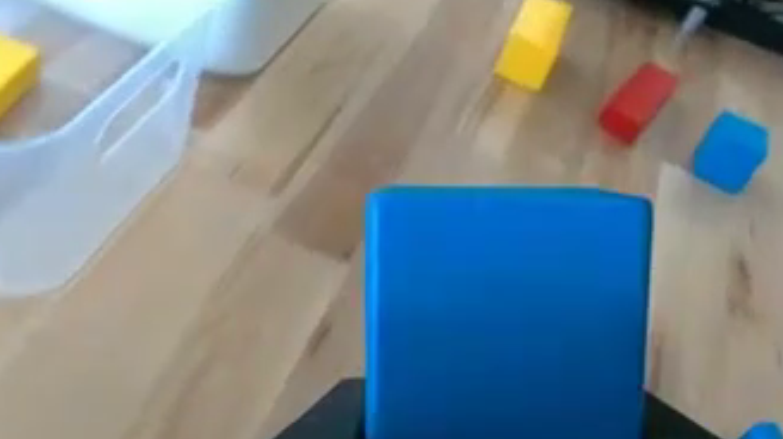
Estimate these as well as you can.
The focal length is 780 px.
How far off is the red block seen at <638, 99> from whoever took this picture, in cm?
46.3cm.
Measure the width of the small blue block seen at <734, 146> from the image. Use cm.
3.5cm.
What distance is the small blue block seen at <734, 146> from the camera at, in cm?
43.6cm.
